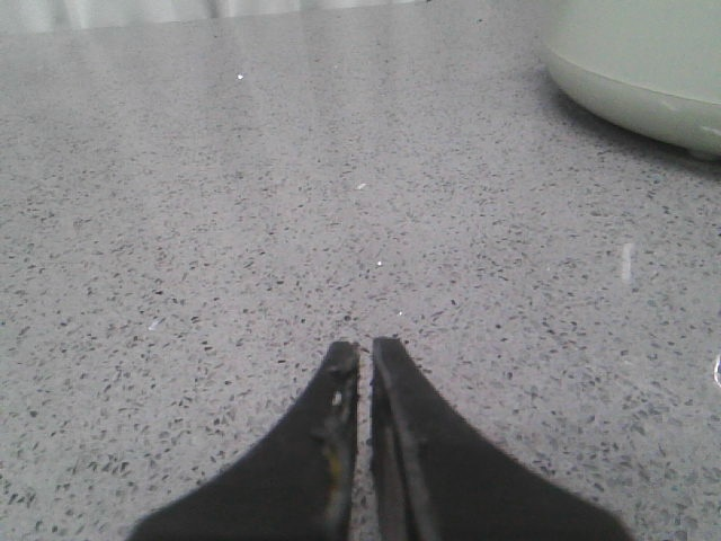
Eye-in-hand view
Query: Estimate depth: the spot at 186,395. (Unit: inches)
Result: 6.9 in
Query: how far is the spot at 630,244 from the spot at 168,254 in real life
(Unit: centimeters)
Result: 19.0 cm
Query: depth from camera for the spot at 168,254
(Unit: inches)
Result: 9.4 in
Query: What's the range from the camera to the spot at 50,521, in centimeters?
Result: 14.4 cm
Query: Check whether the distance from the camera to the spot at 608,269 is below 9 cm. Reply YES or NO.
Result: NO
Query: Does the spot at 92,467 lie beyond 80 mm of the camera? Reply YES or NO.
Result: YES
